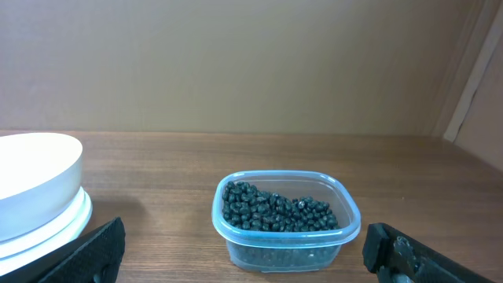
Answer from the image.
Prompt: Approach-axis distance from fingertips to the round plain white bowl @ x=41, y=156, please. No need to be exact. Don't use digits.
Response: Twenty-four centimetres.

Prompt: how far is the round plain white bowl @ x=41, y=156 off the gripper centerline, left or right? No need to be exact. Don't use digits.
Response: Left by thirty centimetres.

